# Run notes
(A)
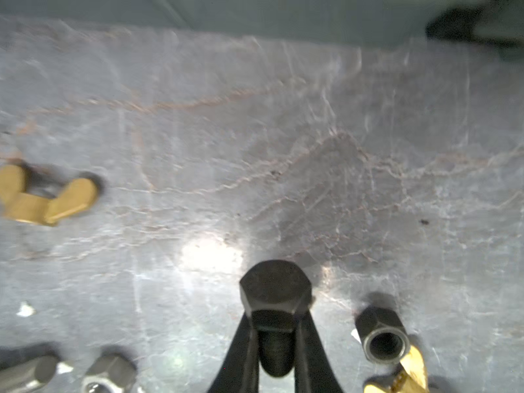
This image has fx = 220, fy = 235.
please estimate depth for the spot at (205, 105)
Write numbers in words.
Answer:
ninety-six millimetres
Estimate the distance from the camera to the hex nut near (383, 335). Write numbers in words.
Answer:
one hundred seven millimetres
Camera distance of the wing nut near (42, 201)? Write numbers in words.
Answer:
one hundred five millimetres
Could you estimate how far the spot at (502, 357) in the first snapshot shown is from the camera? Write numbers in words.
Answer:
one hundred seven millimetres
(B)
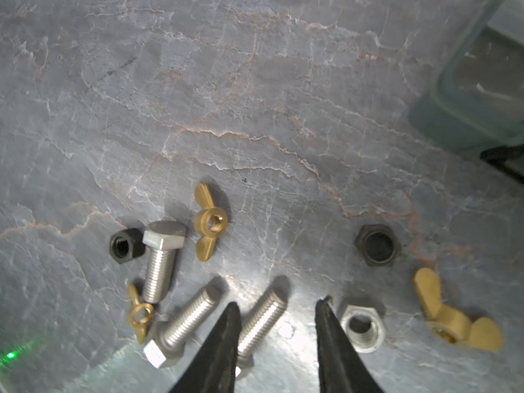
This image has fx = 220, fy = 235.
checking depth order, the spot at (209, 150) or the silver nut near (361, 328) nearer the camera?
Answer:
the silver nut near (361, 328)
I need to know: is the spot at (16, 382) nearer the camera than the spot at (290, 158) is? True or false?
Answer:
false
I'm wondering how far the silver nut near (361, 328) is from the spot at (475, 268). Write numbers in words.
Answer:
seventy millimetres
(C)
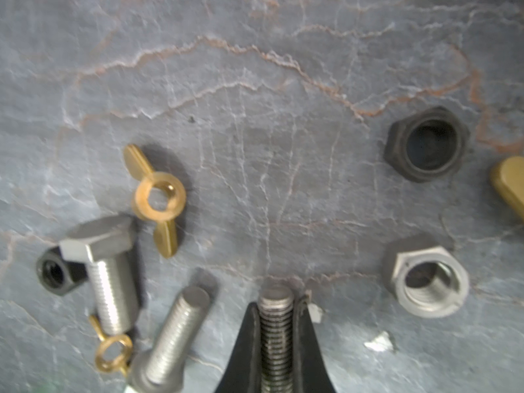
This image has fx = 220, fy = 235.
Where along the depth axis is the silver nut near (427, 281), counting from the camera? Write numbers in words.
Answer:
eighty-four millimetres
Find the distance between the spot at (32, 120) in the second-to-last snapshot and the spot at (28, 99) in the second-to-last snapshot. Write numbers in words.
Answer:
nineteen millimetres
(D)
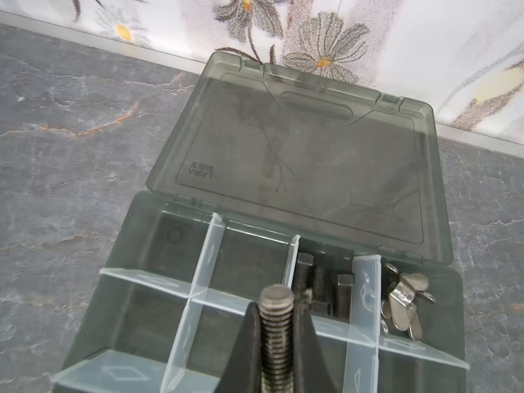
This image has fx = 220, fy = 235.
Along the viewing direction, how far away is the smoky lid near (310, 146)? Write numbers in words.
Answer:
two hundred seventy-two millimetres
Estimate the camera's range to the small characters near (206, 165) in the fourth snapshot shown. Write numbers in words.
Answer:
two hundred sixty-one millimetres
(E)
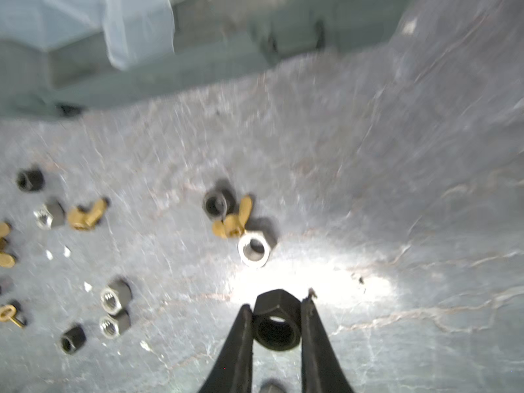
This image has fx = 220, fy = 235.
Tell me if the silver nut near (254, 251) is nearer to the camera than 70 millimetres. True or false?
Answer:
false
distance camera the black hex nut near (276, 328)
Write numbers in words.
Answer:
ninety-four millimetres
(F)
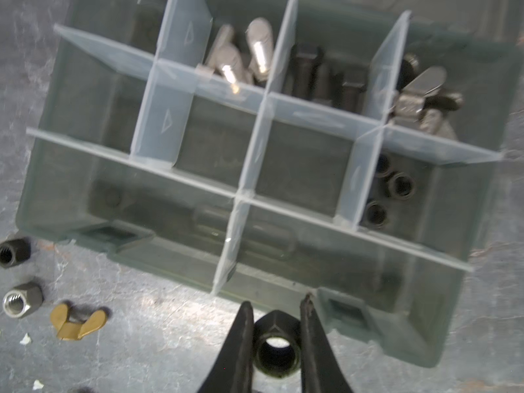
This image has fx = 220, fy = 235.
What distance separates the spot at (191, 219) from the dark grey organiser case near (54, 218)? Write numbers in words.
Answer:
one hundred two millimetres
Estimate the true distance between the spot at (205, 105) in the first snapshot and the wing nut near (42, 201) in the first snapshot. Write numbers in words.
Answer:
eighty-three millimetres
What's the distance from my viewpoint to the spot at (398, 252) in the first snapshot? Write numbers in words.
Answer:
one hundred one millimetres
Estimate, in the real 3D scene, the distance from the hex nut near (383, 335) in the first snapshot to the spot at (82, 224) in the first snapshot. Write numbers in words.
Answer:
one hundred fifty-nine millimetres
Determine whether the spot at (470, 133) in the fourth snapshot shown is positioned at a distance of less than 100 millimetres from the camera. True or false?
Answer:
false
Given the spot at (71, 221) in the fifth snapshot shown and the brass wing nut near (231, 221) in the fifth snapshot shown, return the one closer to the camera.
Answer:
the brass wing nut near (231, 221) in the fifth snapshot shown
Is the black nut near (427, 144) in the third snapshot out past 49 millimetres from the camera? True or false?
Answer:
true
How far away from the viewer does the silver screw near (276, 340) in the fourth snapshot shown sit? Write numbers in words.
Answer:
seventy-three millimetres
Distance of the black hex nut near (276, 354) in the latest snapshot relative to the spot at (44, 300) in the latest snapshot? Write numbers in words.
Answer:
two hundred forty-six millimetres
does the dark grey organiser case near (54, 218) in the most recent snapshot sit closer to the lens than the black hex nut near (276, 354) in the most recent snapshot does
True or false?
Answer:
false
